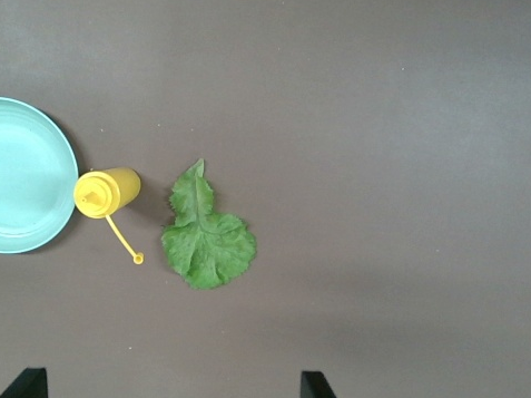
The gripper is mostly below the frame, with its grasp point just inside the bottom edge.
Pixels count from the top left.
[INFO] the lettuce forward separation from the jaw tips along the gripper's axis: 40.6cm.
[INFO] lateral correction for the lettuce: Right.
